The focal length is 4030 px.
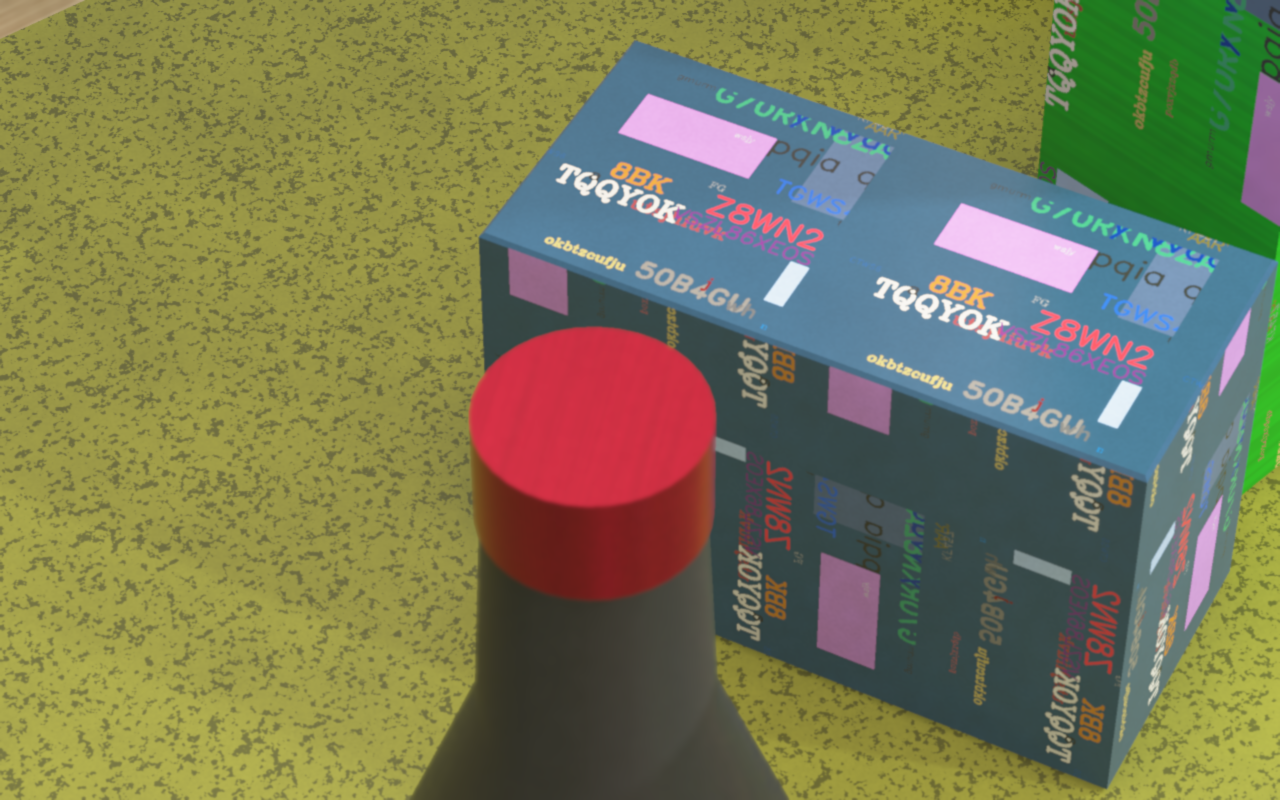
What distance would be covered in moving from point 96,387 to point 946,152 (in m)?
0.19

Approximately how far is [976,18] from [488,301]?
0.655 feet

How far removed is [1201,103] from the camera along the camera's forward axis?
28.97 inches

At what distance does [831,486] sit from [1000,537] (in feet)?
0.11

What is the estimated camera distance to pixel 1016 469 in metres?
0.69

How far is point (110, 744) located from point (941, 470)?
16.6 centimetres

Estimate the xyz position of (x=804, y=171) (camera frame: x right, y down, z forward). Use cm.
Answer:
(3.0, -4.2, 73.3)

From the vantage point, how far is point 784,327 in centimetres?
70.5

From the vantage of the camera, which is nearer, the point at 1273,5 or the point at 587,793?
the point at 587,793

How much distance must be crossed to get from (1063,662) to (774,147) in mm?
107

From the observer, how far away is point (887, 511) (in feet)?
2.36

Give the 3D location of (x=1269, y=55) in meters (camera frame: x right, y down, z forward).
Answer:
(0.112, -0.061, 0.715)

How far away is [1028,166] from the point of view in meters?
0.86

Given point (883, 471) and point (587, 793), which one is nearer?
point (587, 793)

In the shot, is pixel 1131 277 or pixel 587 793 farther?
pixel 1131 277

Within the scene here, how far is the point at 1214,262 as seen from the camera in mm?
716

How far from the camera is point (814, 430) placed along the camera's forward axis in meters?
0.71

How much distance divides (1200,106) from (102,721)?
233 mm

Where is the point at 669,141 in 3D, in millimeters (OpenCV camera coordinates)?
(5, -47, 739)

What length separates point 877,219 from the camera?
72.4 centimetres

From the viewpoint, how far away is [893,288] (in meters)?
0.71
